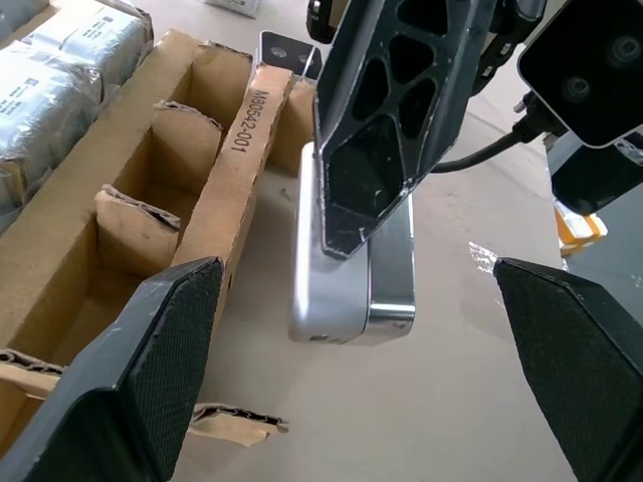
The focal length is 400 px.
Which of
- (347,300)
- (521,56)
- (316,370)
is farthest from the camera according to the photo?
(316,370)

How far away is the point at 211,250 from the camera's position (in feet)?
0.412

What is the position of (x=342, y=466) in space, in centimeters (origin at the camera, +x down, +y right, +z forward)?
(7.6, 0.7, 13.5)

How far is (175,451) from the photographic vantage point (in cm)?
7.0

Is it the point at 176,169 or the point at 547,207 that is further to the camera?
the point at 547,207

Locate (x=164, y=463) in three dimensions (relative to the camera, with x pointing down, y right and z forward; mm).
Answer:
(37, -26, 65)

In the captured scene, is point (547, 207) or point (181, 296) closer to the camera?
point (181, 296)

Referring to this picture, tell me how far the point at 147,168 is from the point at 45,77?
1.71 inches

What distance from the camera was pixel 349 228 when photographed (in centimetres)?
7.4

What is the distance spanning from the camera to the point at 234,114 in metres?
0.189

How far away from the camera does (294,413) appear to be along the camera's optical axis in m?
0.138

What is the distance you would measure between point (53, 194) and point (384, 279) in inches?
4.09

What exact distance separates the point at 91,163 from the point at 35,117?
0.020m

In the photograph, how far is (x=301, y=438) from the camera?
0.443 ft

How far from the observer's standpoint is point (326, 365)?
15.2 cm

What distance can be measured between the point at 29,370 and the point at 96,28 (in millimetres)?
127

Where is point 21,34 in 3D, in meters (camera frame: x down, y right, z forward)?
(-0.081, -0.115, 0.150)

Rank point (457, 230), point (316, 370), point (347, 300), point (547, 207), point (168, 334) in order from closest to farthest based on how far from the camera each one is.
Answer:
1. point (168, 334)
2. point (347, 300)
3. point (316, 370)
4. point (457, 230)
5. point (547, 207)

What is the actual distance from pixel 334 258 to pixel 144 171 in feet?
0.356

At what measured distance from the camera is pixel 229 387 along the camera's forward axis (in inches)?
5.25

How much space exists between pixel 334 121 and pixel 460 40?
25 mm

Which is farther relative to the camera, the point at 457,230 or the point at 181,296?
the point at 457,230

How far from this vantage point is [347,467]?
0.444ft
